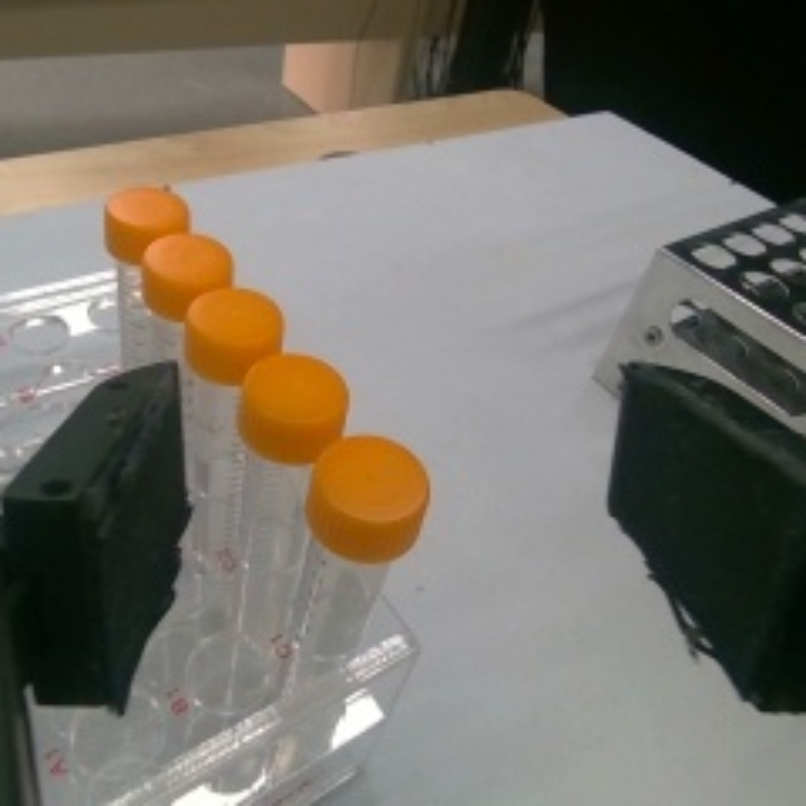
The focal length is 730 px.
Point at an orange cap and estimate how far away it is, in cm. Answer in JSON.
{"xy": [293, 387], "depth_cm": 13.9}
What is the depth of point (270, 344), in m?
0.15
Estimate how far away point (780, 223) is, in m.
0.33
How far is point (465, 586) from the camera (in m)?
0.26
